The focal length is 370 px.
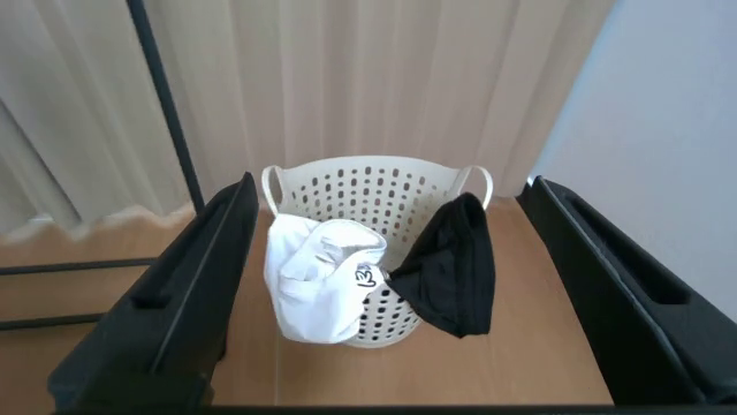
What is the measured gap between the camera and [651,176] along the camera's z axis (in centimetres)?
81.6

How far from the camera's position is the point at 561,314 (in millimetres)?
984

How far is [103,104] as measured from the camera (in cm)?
81.8

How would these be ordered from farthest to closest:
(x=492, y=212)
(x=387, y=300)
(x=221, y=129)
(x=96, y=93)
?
1. (x=492, y=212)
2. (x=221, y=129)
3. (x=96, y=93)
4. (x=387, y=300)

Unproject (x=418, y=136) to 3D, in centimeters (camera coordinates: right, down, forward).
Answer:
(14.2, -20.5, 105.6)

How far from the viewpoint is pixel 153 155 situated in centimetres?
96.8

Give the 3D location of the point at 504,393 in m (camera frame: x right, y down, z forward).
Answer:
(0.301, 0.407, 0.817)

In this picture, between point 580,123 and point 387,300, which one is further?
point 580,123

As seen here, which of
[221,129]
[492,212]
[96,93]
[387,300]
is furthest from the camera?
[492,212]

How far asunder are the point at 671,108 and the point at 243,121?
0.977m

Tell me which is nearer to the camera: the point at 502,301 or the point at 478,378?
the point at 478,378

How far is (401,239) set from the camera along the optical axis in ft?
3.352

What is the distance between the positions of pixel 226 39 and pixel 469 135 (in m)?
0.682

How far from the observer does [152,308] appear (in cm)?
10.8

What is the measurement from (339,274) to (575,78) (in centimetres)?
84.6

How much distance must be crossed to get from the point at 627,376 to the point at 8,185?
4.229ft

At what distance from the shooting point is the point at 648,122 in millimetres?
808

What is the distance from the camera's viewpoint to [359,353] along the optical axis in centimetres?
86.4

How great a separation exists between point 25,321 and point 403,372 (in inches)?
34.89

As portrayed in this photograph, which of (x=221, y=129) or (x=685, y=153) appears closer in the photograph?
(x=685, y=153)

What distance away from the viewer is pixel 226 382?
0.797m

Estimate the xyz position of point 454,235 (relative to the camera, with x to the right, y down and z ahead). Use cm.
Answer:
(15.2, 4.7, 65.9)

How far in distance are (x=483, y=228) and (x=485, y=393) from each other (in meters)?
0.413
